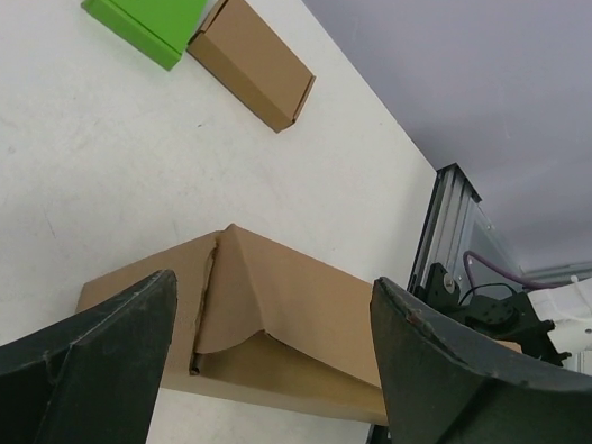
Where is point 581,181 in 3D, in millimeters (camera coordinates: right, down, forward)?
(447, -63, 698)

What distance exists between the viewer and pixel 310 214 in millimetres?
497

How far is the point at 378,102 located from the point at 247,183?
30.0 cm

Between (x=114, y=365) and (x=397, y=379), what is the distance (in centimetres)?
6.8

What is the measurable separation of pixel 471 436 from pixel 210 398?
330 millimetres

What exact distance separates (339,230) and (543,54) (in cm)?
36.3

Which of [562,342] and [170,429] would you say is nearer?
[170,429]

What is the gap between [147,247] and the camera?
356 mm

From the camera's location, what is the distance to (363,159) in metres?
0.591

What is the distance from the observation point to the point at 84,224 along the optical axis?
1.074ft

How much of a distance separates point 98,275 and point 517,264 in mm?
781

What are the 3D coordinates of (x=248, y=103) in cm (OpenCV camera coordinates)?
(-5.0, -12.4, 46.7)

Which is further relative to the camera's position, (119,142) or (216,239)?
(119,142)

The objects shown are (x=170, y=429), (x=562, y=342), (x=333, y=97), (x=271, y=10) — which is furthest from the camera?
(x=333, y=97)

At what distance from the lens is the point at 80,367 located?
3.23 inches

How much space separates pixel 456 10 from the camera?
58.7 cm

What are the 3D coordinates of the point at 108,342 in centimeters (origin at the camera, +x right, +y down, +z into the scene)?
(-4.1, 2.6, 9.5)

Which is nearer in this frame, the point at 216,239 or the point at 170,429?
the point at 216,239

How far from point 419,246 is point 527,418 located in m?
0.615

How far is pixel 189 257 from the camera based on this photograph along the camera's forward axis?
198mm

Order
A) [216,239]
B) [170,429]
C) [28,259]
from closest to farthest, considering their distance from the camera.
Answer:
[216,239] → [28,259] → [170,429]

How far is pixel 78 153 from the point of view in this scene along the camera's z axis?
337mm

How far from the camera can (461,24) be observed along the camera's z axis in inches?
23.48
